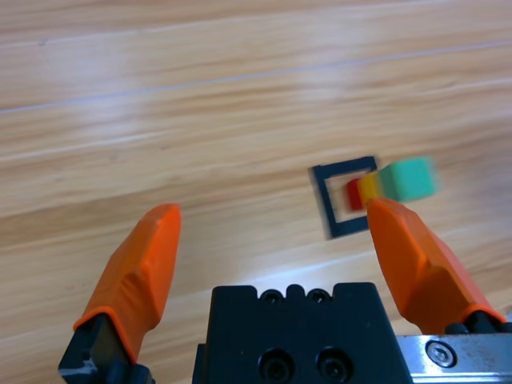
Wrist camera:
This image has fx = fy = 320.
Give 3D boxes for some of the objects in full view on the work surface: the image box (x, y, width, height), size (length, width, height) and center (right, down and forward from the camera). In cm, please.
- red block: [345, 178, 18, 33]; [3.9, 1.1, 2.8]; [13.0, 0.6, 42.1] cm

